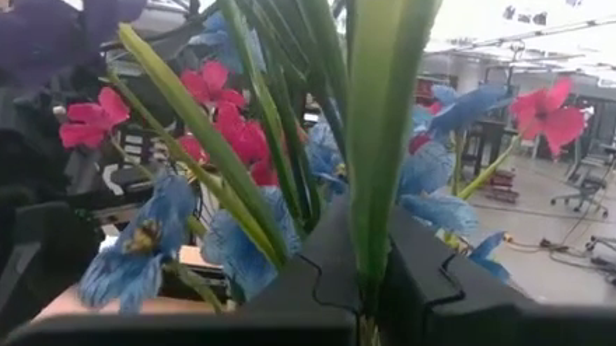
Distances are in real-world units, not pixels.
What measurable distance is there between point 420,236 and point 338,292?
0.025 metres

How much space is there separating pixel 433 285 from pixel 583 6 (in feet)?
16.824

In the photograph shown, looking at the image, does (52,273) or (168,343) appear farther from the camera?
(52,273)

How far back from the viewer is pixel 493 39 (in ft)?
14.800

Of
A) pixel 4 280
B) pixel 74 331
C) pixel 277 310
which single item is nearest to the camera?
pixel 74 331

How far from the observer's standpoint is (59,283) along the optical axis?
0.894 ft

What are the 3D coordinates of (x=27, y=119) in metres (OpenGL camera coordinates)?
(-0.163, 0.031, -0.265)

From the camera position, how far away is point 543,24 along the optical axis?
4344mm

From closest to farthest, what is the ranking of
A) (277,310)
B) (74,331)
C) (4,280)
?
(74,331) → (277,310) → (4,280)

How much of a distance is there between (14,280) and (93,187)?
6.7 centimetres

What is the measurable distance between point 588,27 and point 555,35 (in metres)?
0.298

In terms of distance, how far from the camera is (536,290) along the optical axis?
3.041 m

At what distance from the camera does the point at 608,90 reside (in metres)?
4.066

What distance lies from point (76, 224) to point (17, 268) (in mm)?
39

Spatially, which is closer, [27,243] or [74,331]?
[74,331]

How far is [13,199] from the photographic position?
281 mm

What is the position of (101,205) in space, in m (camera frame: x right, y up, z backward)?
(-0.130, -0.020, -0.292)

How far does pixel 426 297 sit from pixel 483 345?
0.016m

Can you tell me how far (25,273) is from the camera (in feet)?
0.832

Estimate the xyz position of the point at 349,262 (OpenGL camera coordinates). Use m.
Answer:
(0.007, -0.014, -0.073)

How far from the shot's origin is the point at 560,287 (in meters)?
3.136

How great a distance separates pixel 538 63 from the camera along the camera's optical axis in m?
4.439
